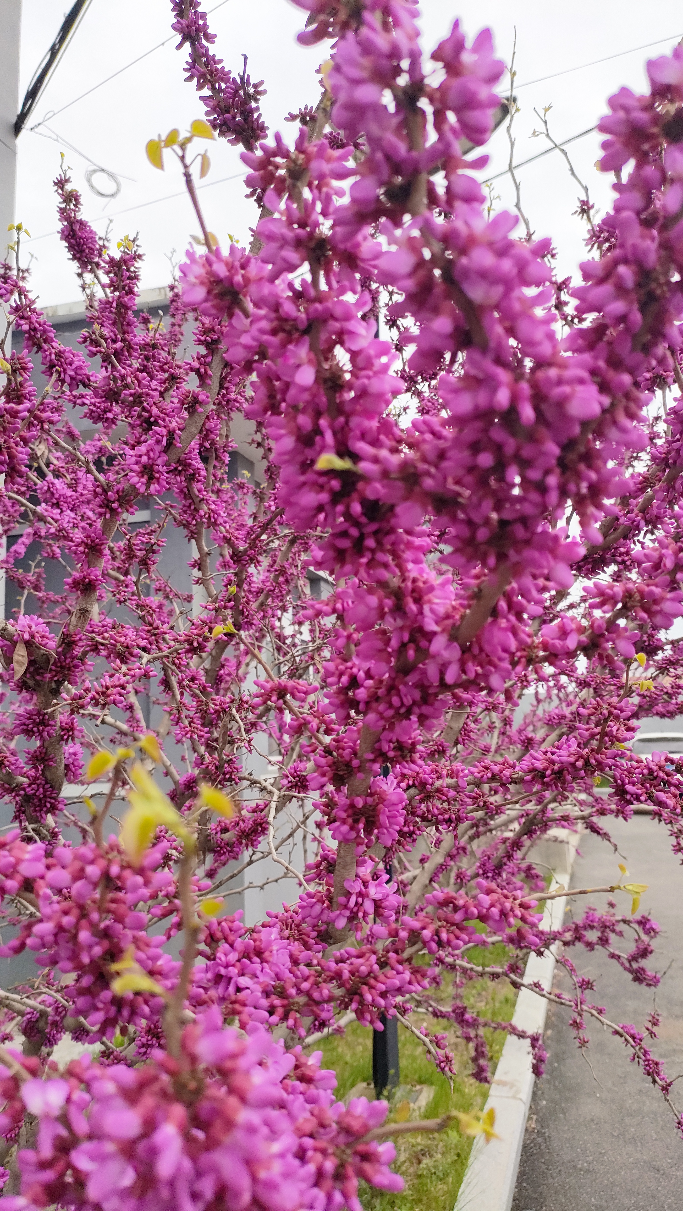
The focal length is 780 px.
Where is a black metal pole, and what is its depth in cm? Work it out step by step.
Position in the image: (384, 1037)
Edge pixels: (384, 1093), (386, 765)
Size in pixels = √((386 - 384)² + (1093 - 765)²) = 328 px
Actual size ≈ 100.0 cm
Depth = focal length · actual size / size in pixels = 780 · 100.0 / 328 = 237.8 cm
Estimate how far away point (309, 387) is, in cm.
78.2
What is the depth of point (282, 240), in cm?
77.8
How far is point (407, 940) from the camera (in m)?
1.143
